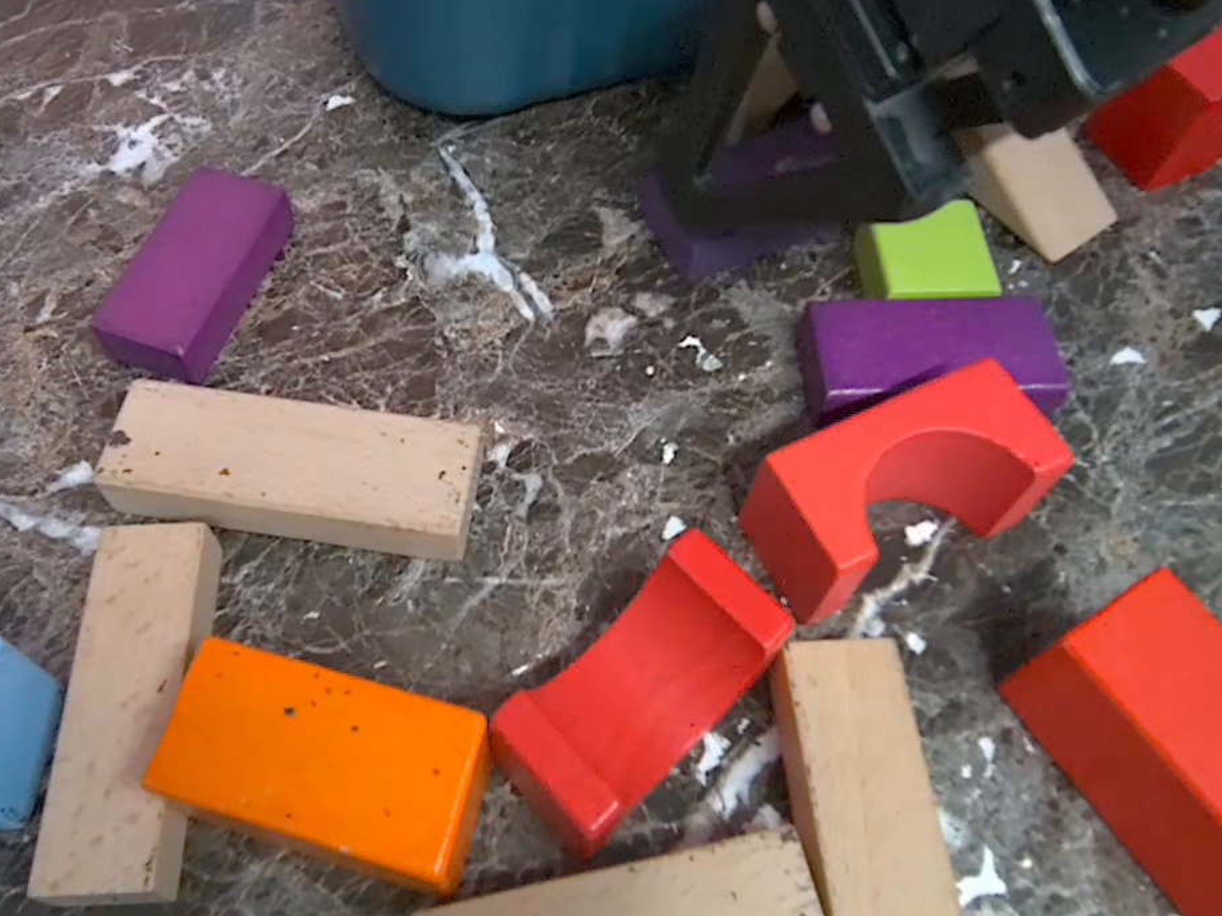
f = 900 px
1. Not the length, the width: how wide is the purple bar at (171, 313) (inches)? Tell me briefly.
For the purple bar at (171, 313), the width is 1.2 inches.
2. Report the depth value at the orange block at (314, 757). (in inches) Use a full sentence.
The picture puts the orange block at (314, 757) at a depth of 6.5 inches.
3. Figure out the length of the orange block at (314, 757). (in inches) Use a full sentence.
The real-world length of the orange block at (314, 757) comes to approximately 2.4 inches.
